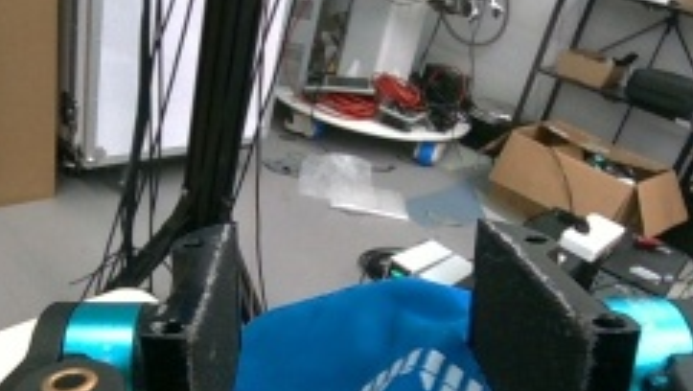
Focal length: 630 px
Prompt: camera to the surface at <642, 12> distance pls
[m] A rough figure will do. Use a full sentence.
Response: From where the picture was taken, the surface at <642, 12> is about 2.9 metres away.

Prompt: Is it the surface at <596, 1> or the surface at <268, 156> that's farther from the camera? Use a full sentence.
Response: In this photo, of the surface at <596, 1> and the surface at <268, 156>, the more distant one is the surface at <596, 1>.

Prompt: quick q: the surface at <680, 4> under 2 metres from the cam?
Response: Nope.

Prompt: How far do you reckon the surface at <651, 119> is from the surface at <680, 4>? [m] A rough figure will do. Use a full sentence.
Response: The vector from the surface at <651, 119> to the surface at <680, 4> has a length of 0.5 metres.

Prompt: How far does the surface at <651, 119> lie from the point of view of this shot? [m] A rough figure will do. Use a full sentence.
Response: The picture puts the surface at <651, 119> at a depth of 2.9 metres.

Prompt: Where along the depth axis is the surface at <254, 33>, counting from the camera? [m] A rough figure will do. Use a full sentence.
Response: The estimated depth of the surface at <254, 33> from the camera is 1.2 metres.

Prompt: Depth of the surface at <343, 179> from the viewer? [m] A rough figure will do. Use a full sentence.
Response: The surface at <343, 179> has a depth from the camera of 2.5 metres.

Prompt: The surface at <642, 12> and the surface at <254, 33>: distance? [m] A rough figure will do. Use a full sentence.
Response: The distance from the surface at <642, 12> to the surface at <254, 33> is 2.4 metres.

